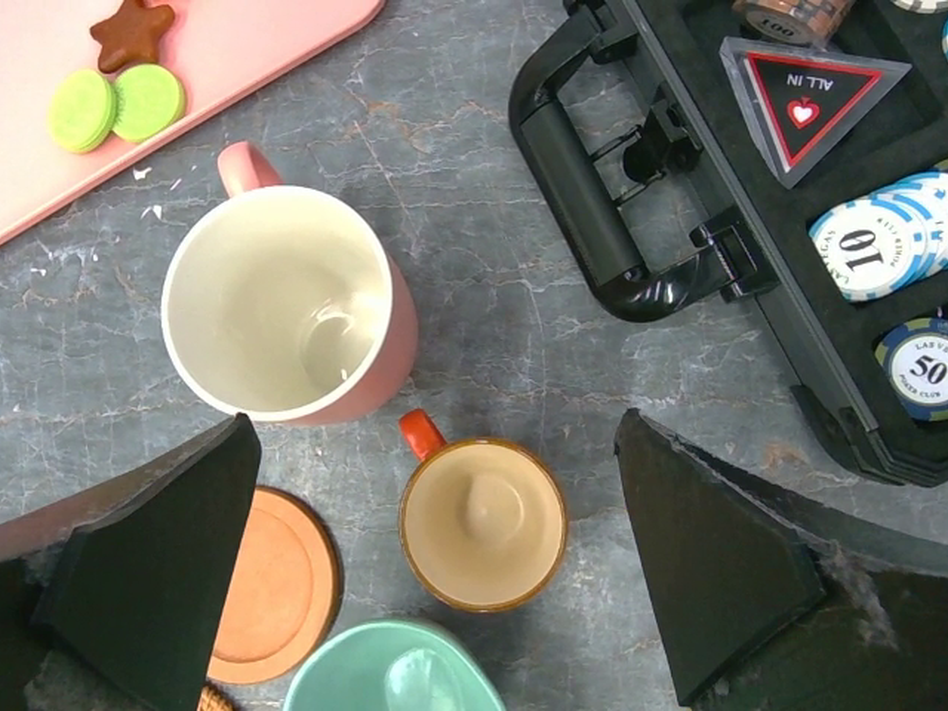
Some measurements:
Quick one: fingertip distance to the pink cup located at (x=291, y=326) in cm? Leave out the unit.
16.9
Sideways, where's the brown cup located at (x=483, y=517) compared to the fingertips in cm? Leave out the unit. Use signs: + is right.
+2.0
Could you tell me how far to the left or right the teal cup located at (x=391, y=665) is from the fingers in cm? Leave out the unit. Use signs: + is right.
-2.1
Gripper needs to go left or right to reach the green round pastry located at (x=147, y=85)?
left
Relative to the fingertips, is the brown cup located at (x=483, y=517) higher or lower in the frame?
lower
